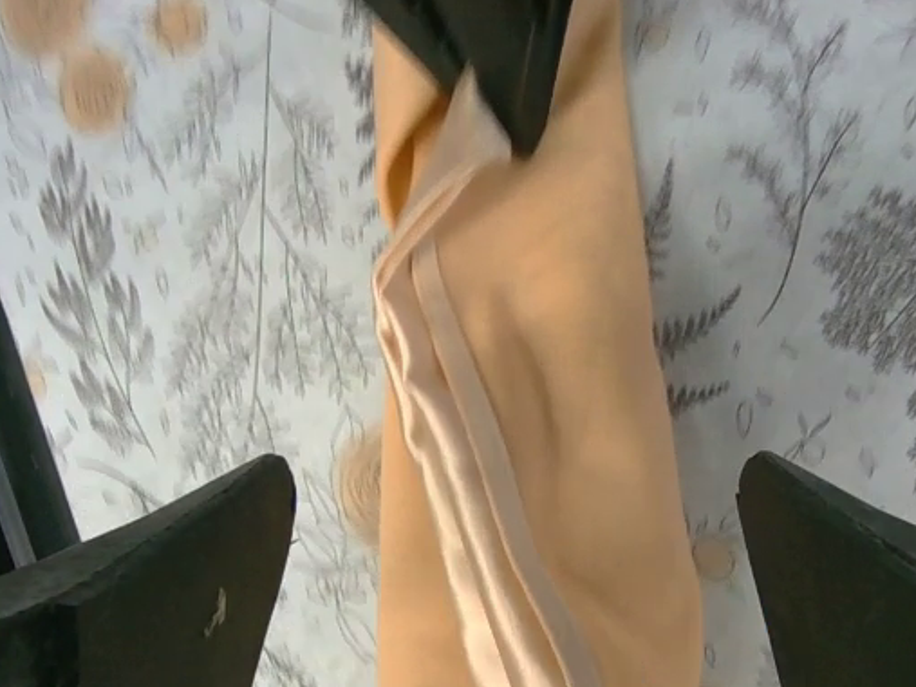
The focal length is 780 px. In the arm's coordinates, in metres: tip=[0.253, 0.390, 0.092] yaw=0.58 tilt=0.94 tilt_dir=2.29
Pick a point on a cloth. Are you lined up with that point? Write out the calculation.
Cloth: pixel (541, 601)
Spot straight below the gripper: (559, 455)
Offset right in the image: about -0.002 m
Offset up in the image: about -0.034 m
Image right, in the arm's axes = (cos(yaw), sin(yaw)) = (cos(0.58), sin(0.58)) = (0.836, 0.548)
Image up, in the arm's axes = (-sin(yaw), cos(yaw)) = (-0.548, 0.836)
Move = offset right * image right + offset up * image up = -0.002 * (0.836, 0.548) + (-0.034) * (-0.548, 0.836) = (0.017, -0.030) m
Target = tip + move = (0.253, 0.390) + (0.017, -0.030) = (0.270, 0.360) m
Distance to move = sqrt(0.017^2 + (-0.030)^2) = 0.034 m
Lined up (within 0.02 m)? 0.034 >= 0.02, so no
